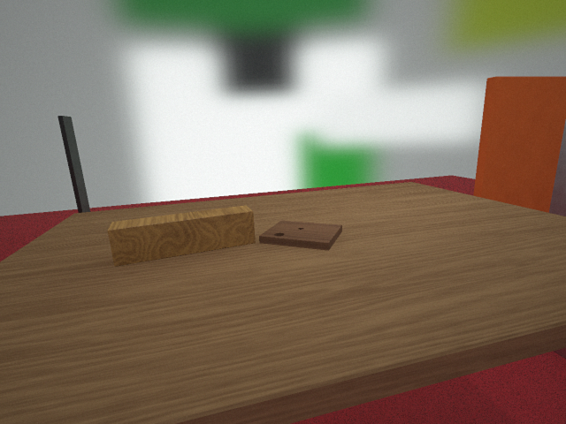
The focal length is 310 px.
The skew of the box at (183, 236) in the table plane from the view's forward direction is 70 degrees.
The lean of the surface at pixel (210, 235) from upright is 0 degrees.
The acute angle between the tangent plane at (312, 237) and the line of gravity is 89 degrees.
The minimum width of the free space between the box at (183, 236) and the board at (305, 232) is 7 millimetres.
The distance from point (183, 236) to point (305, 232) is 196 millimetres.
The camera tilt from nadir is 75 degrees.
